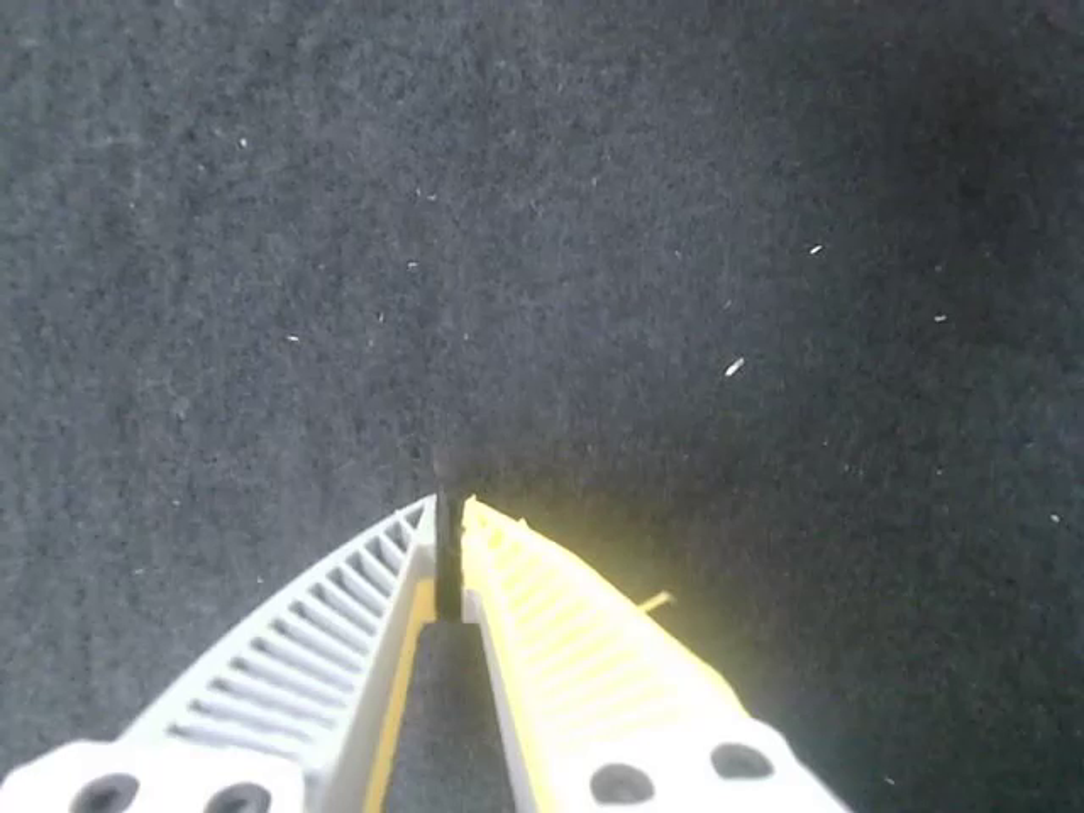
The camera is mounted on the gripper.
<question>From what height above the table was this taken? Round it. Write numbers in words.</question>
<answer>thirteen centimetres</answer>
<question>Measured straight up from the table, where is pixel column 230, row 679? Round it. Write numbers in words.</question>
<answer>five centimetres</answer>
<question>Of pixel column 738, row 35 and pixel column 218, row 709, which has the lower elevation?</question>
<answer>pixel column 738, row 35</answer>
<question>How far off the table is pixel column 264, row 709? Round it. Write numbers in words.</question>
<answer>five centimetres</answer>
